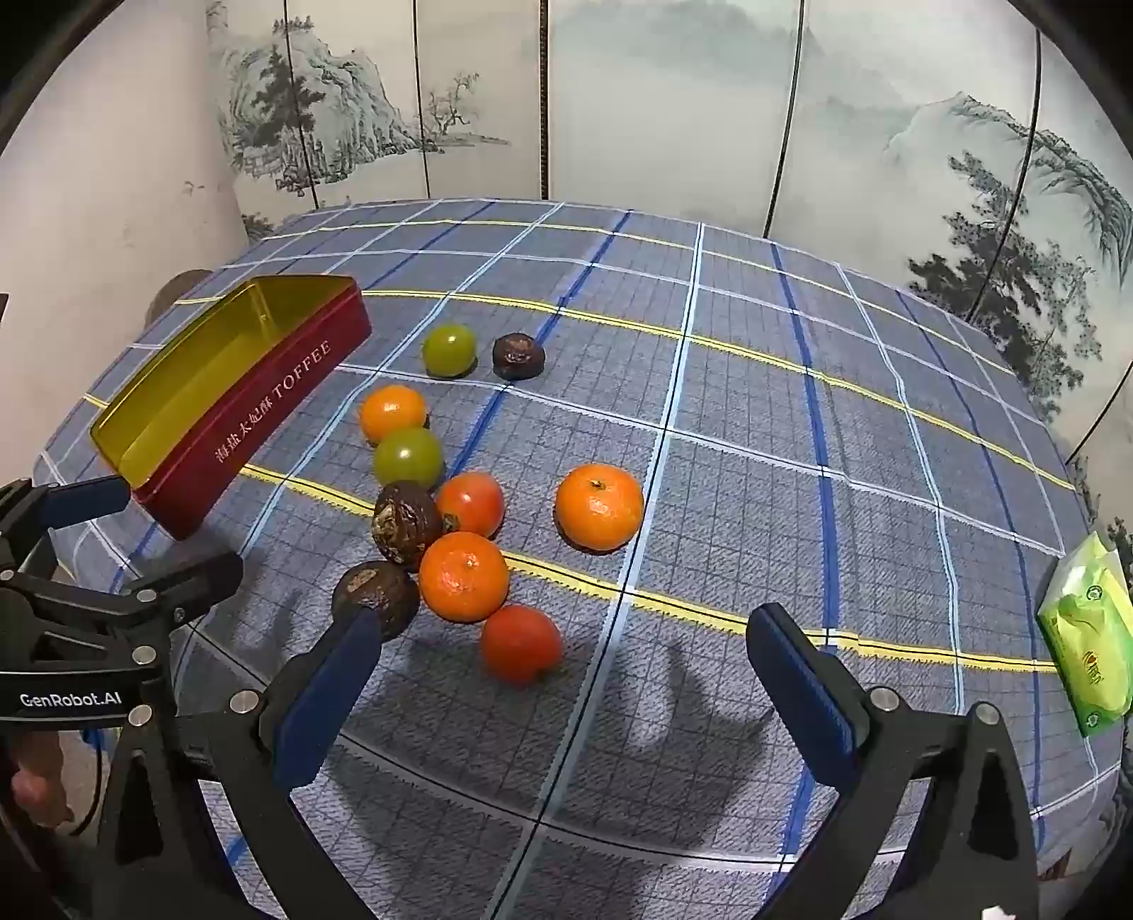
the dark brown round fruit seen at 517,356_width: 3 cm.
